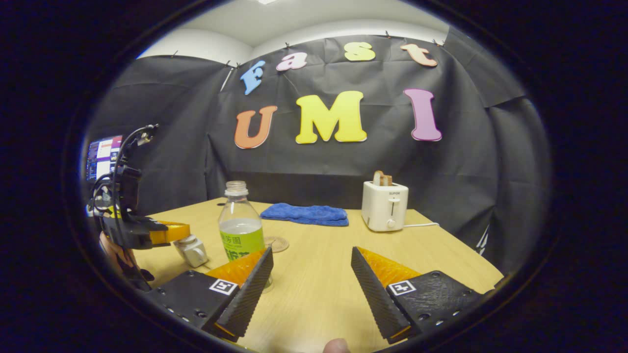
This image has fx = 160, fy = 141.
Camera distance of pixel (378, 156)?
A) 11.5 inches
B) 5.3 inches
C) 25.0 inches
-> C) 25.0 inches
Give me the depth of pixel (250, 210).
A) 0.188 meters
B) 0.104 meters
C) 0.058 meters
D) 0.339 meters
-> A) 0.188 meters
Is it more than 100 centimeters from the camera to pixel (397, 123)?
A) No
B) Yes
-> A) No
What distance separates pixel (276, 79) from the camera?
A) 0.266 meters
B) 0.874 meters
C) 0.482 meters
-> B) 0.874 meters
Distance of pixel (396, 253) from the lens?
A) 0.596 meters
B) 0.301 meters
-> B) 0.301 meters
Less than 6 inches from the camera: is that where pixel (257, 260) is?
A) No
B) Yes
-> B) Yes
